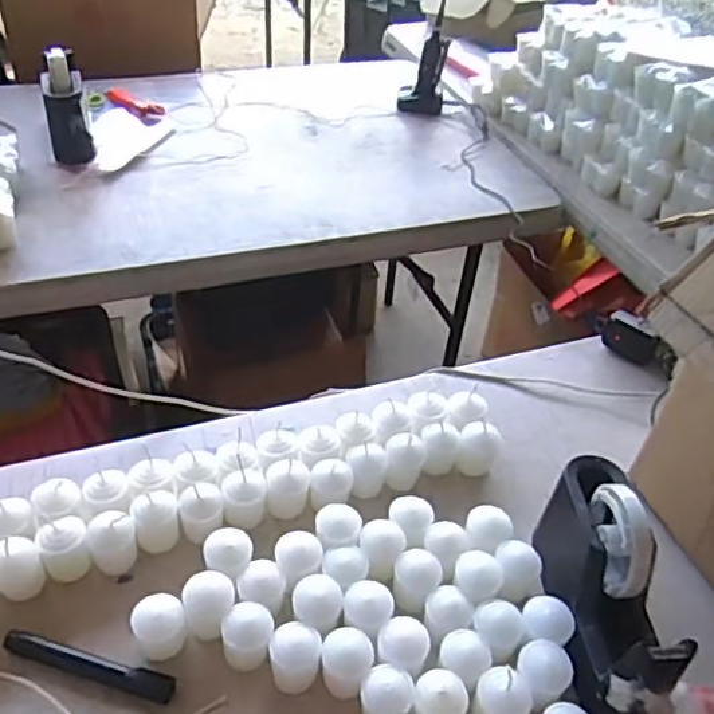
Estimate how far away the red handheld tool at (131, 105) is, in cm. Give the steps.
Opposite edges: (104, 92), (164, 116)
Actual size across the view ≈ 10.9 cm
Size in pixels = √((164 − 104)² + (116 − 92)²) = 65 px
Focal length ≈ 750 px
Distance = focal length × actual size ÷ size in pixels = 750 × 10.9 ÷ 65 = 125.8 cm
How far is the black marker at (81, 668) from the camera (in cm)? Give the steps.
Opposite edges: (5, 636), (175, 693)
Actual size across the view ≈ 13.3 cm
Size in pixels = √((175 − 5)² + (693 − 636)²) = 179 px
Distance = focal length × actual size ÷ size in pixels = 750 × 13.3 ÷ 179 = 55.7 cm
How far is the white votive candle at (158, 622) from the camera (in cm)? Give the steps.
Opposite edges: (158, 592), (158, 661)
Actual size across the view ≈ 5.3 cm
Size in pixels = 661 − 592 = 69 px
Distance = focal length × actual size ÷ size in pixels = 750 × 5.3 ÷ 69 = 57.6 cm
